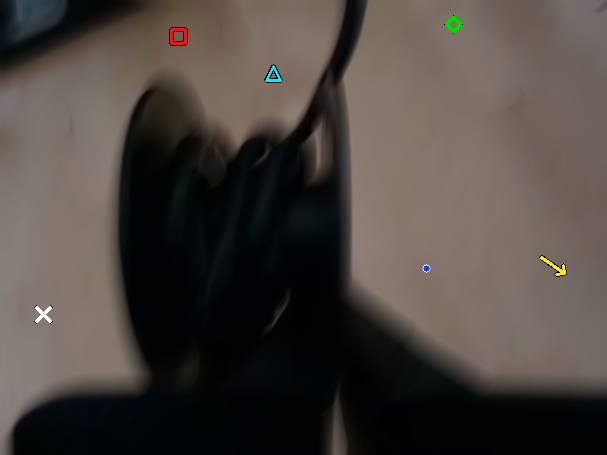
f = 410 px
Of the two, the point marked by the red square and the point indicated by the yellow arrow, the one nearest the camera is the point indicated by the yellow arrow.
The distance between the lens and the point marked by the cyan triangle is 13 inches.
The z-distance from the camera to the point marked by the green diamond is 13 inches.
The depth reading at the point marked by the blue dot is 10 inches.
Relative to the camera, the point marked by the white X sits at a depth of 11 inches.
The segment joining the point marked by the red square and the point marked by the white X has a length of 10 inches.
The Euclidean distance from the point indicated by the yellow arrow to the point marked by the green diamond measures 8 inches.
